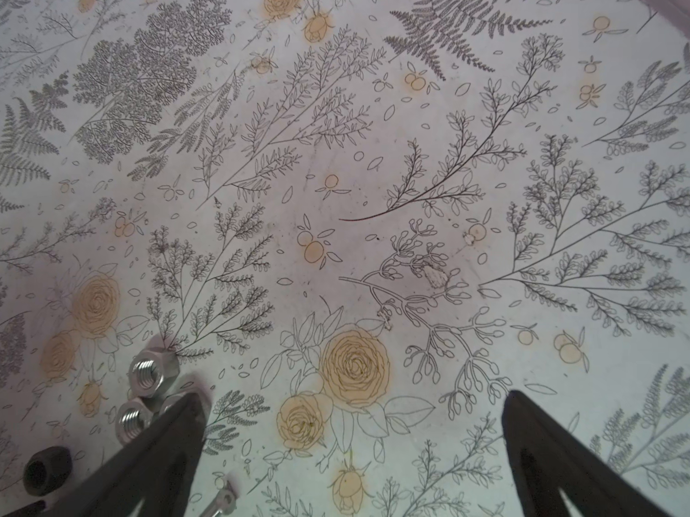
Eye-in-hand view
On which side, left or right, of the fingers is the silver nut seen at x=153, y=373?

left

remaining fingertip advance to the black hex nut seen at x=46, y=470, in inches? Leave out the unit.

1.7

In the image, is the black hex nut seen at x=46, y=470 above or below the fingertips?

below

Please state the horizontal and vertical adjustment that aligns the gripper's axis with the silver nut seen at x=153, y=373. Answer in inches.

left: 4.8 and down: 2.5

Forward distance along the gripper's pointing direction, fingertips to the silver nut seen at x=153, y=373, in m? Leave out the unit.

0.068

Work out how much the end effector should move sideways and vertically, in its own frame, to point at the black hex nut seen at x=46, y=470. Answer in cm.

left: 18.5 and down: 11.1

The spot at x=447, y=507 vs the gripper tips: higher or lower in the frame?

lower

